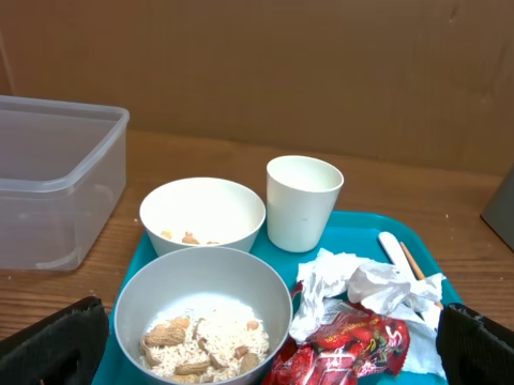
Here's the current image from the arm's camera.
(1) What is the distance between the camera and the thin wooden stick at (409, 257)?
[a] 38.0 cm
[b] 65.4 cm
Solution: [a] 38.0 cm
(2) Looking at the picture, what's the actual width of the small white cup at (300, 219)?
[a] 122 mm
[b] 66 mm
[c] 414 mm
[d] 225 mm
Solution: [b] 66 mm
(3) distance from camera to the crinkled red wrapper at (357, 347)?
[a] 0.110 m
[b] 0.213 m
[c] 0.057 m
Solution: [b] 0.213 m
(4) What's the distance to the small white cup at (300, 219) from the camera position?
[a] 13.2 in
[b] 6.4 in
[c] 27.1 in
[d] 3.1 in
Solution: [a] 13.2 in
